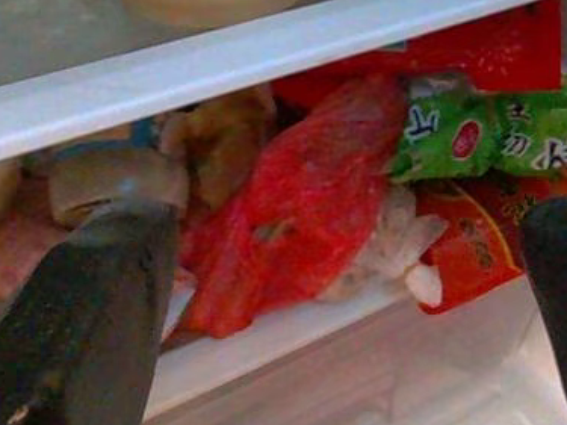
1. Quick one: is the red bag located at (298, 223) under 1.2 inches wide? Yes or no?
No
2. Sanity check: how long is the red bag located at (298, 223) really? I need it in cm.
Approximately 17.5 centimeters
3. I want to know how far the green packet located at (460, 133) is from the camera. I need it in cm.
Approximately 35.0 centimeters
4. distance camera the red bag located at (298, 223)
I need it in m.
Approximately 0.335 meters
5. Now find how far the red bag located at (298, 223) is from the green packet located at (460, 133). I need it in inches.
Approximately 4.1 inches
